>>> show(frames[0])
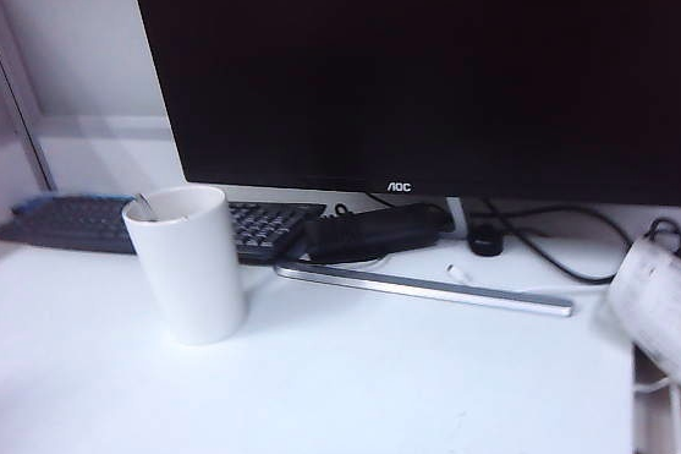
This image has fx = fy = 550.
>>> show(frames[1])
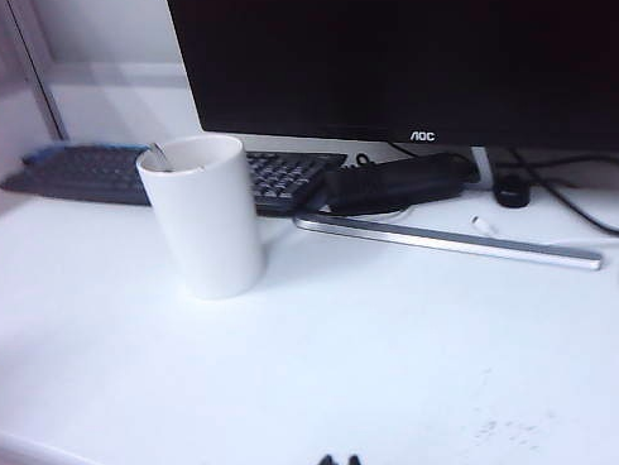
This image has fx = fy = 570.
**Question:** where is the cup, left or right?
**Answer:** left

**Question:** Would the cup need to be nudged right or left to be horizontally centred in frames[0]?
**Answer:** right

